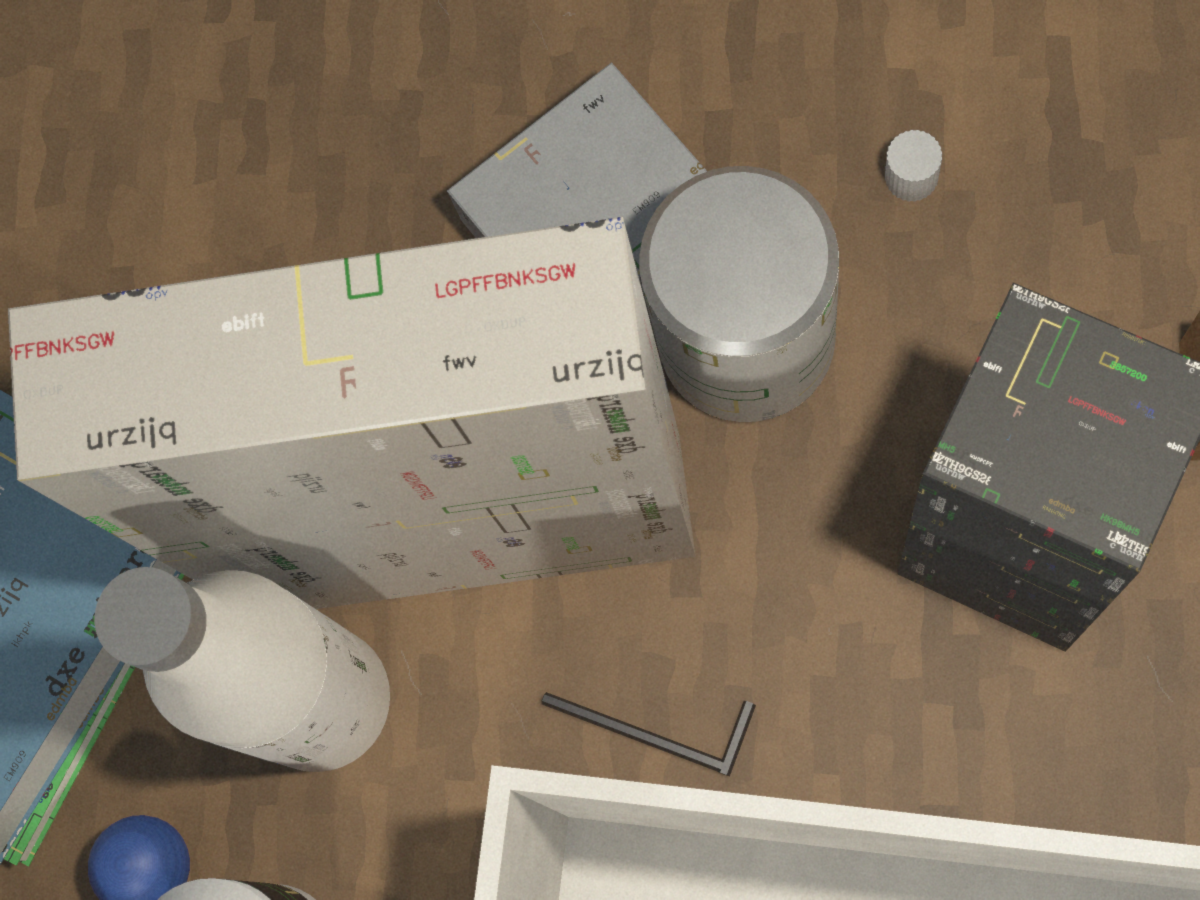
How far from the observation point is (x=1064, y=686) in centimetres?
81.7

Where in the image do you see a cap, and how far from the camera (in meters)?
(913,165), 0.847 meters

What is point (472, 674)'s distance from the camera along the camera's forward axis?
2.761 ft

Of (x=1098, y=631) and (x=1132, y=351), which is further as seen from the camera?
(x=1098, y=631)

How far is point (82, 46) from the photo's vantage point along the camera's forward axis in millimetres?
924

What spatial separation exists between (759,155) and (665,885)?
310mm

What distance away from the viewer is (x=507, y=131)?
895 millimetres

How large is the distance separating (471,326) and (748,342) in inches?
7.19

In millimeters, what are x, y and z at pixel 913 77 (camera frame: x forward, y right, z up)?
(882, 135, 160)

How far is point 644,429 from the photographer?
626 millimetres

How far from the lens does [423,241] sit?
0.887 m

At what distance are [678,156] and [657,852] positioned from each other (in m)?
0.282

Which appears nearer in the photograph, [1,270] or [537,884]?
[537,884]

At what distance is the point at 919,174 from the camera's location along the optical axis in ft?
2.776

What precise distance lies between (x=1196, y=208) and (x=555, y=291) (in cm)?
37.8

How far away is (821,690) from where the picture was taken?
82.6 cm

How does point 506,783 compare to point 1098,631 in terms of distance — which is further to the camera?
point 1098,631

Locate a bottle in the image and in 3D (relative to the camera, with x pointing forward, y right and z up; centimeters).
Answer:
(247, 665), at (67.7, -11.6, -7.1)

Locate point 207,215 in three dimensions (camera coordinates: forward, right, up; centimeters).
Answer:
(89.9, -17.2, 10.3)
